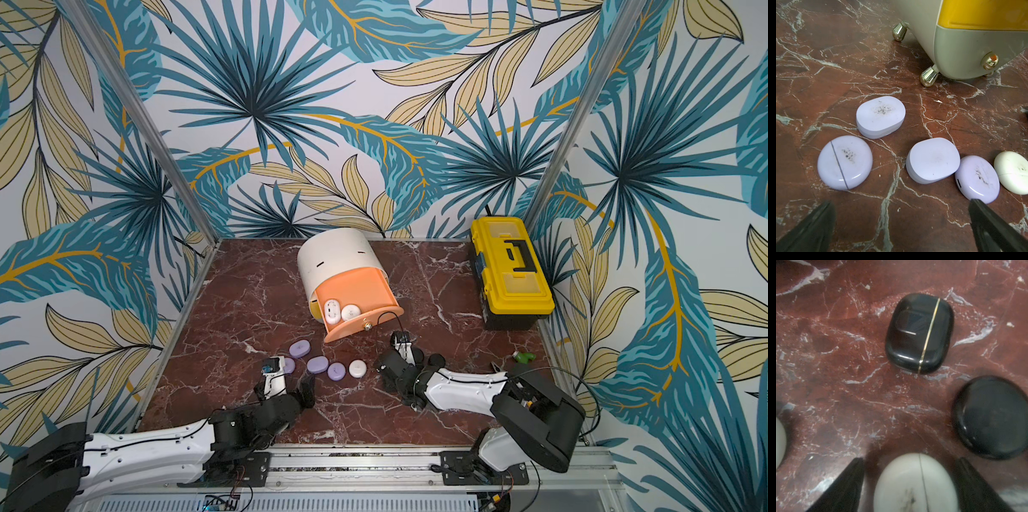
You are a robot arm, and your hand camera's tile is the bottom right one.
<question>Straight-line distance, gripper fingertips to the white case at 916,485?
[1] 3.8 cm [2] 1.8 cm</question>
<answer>2</answer>
